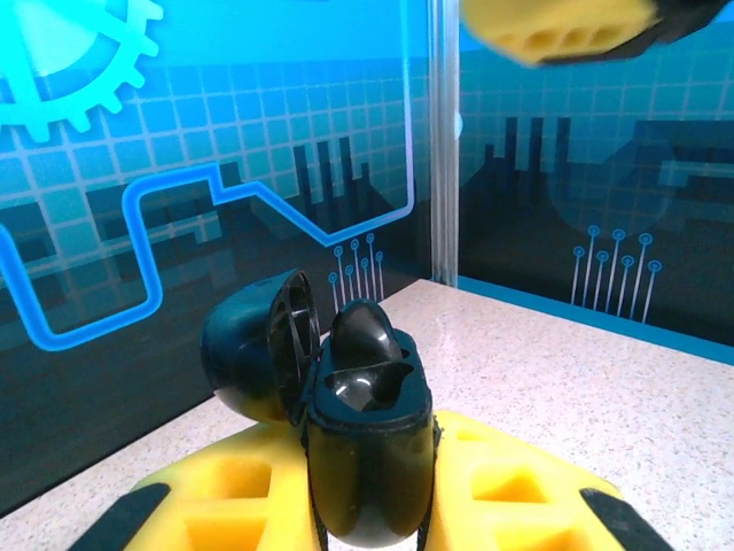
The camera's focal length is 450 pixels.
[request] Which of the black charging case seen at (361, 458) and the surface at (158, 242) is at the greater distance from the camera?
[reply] The surface at (158, 242).
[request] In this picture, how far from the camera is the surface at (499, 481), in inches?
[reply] 2.7 inches.
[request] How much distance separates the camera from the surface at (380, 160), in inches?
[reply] 29.1 inches.
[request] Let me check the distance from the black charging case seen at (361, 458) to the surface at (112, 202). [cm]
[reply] 49.0 centimeters.
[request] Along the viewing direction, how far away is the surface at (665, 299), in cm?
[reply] 66.1 centimeters.
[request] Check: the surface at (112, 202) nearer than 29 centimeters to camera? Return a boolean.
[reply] False
